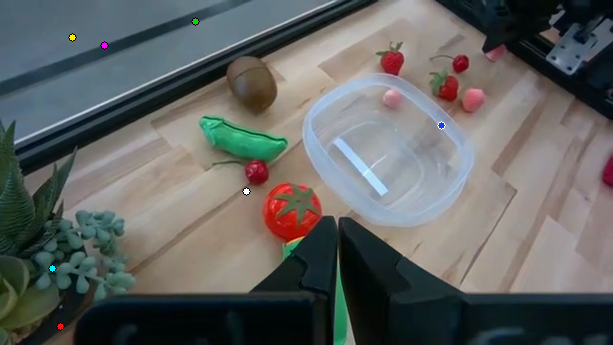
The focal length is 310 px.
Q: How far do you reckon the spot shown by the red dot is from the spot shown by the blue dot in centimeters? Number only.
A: 39.3
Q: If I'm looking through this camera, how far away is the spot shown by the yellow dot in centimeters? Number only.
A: 142.9
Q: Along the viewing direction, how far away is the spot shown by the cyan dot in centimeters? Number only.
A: 19.2
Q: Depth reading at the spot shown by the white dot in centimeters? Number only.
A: 31.6
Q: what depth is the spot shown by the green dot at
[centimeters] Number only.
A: 165.0
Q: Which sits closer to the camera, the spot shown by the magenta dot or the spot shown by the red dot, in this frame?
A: spot shown by the red dot
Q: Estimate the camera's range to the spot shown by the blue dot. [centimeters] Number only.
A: 35.5
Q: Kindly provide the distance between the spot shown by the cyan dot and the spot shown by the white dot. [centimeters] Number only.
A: 16.3
